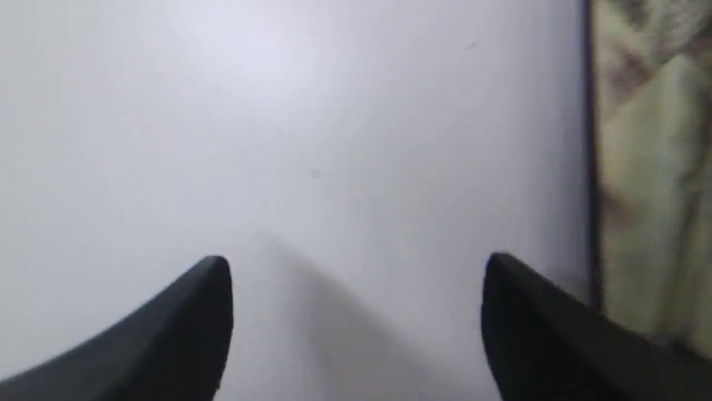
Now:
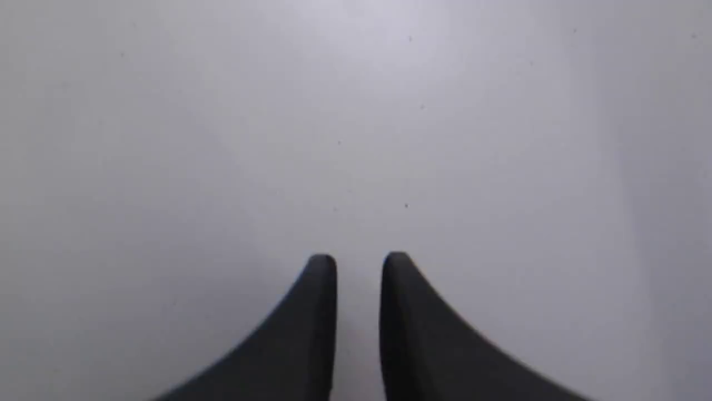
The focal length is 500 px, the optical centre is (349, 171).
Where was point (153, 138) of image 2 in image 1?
out of view
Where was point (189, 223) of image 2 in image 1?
out of view
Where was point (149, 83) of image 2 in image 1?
out of view
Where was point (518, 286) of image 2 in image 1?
out of view
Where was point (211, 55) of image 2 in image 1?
out of view
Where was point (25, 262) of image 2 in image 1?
out of view
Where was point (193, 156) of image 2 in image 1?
out of view
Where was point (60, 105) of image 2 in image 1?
out of view
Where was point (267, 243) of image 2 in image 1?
out of view
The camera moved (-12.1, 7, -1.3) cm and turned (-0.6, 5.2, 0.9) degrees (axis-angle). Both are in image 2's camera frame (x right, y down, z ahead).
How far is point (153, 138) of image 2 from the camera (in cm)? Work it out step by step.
In image 1: out of view, so can't triangulate
Estimated depth ≈ 16.9 cm
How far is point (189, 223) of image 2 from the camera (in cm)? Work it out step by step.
In image 1: out of view, so can't triangulate
Estimated depth ≈ 17.2 cm
